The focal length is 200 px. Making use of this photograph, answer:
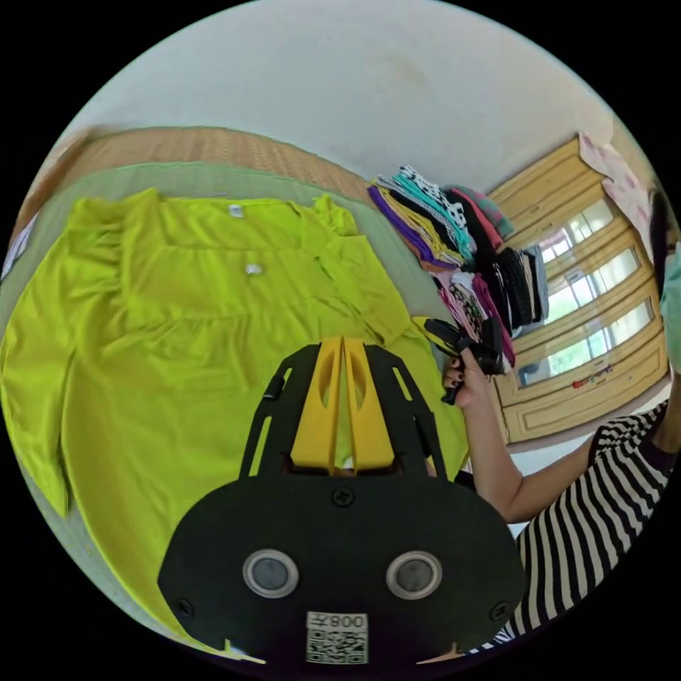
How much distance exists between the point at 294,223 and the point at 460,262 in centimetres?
68.9

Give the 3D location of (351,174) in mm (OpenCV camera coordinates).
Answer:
(35, -654, 594)

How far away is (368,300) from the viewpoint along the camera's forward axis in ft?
1.078

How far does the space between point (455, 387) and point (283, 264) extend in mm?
362

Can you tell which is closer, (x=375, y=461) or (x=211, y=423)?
(x=375, y=461)

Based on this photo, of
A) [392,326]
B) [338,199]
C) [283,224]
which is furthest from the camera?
[338,199]

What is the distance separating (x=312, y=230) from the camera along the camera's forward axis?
0.294 meters

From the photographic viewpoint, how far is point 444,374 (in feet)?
1.345

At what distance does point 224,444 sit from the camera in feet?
0.491

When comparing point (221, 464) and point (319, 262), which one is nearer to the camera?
point (221, 464)

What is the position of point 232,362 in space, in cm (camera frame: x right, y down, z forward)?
(-10.8, 1.5, 17.9)

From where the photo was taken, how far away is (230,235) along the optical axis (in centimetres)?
21.5

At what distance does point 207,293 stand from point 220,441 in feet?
0.491

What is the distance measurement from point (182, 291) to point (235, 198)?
204 millimetres

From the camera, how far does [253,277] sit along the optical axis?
0.220 metres

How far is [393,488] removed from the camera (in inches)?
1.90

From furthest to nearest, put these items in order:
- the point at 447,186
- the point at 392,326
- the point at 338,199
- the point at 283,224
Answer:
the point at 447,186, the point at 338,199, the point at 392,326, the point at 283,224

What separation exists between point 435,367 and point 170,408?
43.5 cm

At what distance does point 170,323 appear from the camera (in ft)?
0.489

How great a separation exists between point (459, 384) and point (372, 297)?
0.228 metres

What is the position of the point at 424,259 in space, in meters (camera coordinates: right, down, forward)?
(0.253, -0.267, 0.550)

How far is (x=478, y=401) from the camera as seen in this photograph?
301mm

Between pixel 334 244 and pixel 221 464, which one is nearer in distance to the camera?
pixel 221 464
